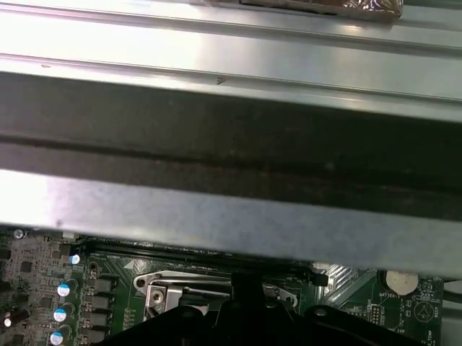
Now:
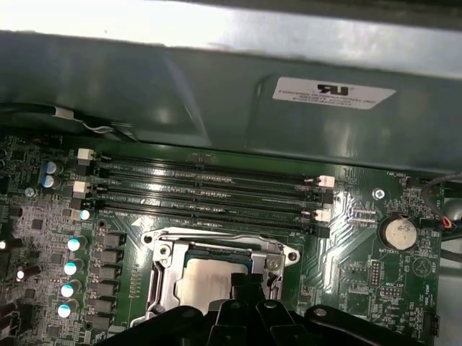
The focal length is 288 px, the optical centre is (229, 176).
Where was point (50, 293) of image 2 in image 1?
[39, 339]
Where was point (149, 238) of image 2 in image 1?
[142, 282]
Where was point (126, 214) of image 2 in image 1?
[118, 256]
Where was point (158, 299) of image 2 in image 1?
out of view
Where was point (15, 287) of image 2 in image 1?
[3, 333]
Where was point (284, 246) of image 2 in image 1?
[281, 291]
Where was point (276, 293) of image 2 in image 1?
hidden
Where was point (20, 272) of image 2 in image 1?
[7, 320]
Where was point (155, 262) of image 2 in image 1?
[148, 308]
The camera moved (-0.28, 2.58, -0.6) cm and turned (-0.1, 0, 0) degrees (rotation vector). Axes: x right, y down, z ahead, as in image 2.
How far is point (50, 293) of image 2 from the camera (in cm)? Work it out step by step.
In image 1: (39, 339)
Lens distortion: small
Without the rotation = (39, 339) rotated by (0.1, 0, 0) degrees = (39, 338)
Parallax in y = 338 - 293 = 45 px
Pixels from centre = 338 - 176 = 162 px
Depth = (focal length × move down - pixels from centre × move ahead) / parallax = (288 × 2.58 - 162 × (-0.6)) / 45 = (743.04 - (-97.2)) / 45 = 840.24 / 45 = 18.7 cm
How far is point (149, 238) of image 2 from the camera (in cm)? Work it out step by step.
In image 1: (142, 282)
Lens distortion: small
Without the rotation = (142, 282) rotated by (0.1, 0, 0) degrees = (142, 281)
Parallax in y = 281 - 238 = 43 px
Pixels from centre = 281 - 176 = 105 px
Depth = (focal length × move down - pixels from centre × move ahead) / parallax = (288 × 2.58 - 105 × (-0.6)) / 43 = (743.04 - (-63)) / 43 = 806.04 / 43 = 18.7 cm
